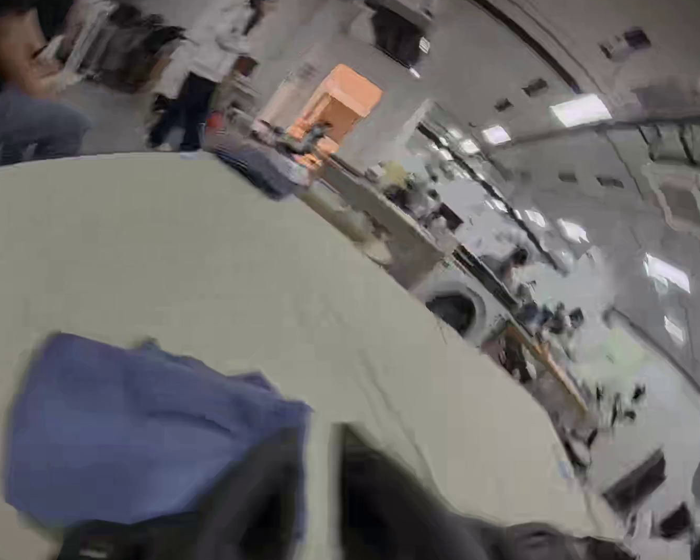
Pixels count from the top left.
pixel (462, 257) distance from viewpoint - 63.7 in
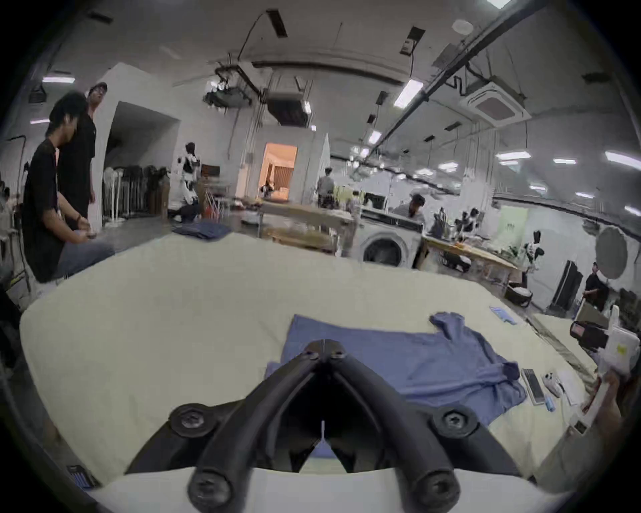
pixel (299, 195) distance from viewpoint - 246.3 in
